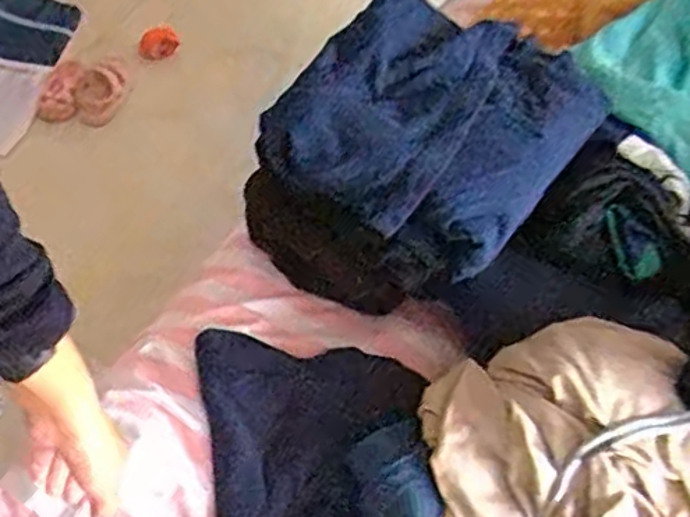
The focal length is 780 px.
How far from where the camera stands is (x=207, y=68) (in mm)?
1813

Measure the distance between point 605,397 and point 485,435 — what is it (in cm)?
8.7

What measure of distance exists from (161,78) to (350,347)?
4.250 feet

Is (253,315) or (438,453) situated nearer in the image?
(438,453)

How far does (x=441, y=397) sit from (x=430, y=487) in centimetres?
7.0

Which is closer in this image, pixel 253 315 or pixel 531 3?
pixel 253 315

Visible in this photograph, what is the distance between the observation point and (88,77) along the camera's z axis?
1.52 metres

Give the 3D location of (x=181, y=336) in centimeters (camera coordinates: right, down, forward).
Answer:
(-15.3, 7.3, 71.0)

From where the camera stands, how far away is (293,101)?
2.130ft

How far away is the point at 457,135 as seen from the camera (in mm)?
641

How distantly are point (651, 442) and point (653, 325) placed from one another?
0.12 meters

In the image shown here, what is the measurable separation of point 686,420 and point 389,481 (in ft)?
0.69

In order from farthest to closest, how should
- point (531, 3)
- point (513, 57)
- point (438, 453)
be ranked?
point (531, 3), point (513, 57), point (438, 453)

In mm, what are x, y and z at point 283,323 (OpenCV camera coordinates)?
(-59, 62, 720)

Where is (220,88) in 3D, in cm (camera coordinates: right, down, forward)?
(-27.9, -36.4, 173.8)

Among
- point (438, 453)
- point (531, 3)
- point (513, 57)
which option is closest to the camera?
point (438, 453)

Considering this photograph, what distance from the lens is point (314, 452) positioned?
0.62m

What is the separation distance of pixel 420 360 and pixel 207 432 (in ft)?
0.66

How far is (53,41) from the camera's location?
164.2cm

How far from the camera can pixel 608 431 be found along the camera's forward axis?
0.57 meters

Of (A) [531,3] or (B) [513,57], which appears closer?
(B) [513,57]

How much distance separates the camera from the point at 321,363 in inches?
27.22

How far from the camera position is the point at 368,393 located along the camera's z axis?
26.12 inches
